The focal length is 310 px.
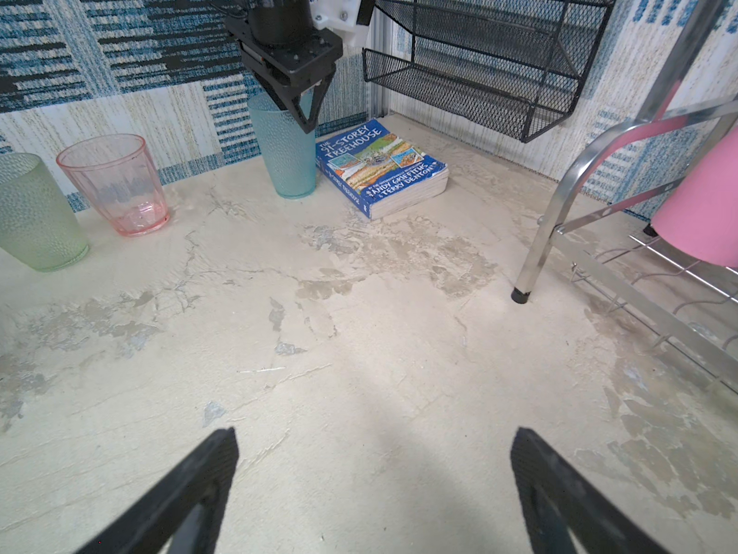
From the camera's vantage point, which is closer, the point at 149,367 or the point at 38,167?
the point at 149,367

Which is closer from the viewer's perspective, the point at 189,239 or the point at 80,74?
the point at 189,239

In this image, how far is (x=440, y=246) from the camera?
0.371 m

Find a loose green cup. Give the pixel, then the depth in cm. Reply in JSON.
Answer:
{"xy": [15, 211], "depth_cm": 29.7}

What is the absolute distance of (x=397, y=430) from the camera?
231mm

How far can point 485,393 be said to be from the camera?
249 mm

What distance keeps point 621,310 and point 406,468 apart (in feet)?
0.853

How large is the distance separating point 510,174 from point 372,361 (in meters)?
0.383

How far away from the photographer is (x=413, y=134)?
23.93 inches

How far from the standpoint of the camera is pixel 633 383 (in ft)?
0.831

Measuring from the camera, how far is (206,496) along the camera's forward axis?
0.082 meters

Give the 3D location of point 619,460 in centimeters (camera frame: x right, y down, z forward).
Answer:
(17.6, 12.0, 21.6)

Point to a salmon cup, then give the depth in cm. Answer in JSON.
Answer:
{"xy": [113, 184], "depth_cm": 34.0}

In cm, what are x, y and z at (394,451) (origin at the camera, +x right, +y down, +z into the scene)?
(1.8, 11.5, 22.1)

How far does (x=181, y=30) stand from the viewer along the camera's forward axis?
458 millimetres

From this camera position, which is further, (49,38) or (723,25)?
(49,38)

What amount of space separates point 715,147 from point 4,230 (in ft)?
2.112

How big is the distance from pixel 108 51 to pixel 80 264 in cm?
28.2

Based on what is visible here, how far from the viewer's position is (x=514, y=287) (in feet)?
1.072
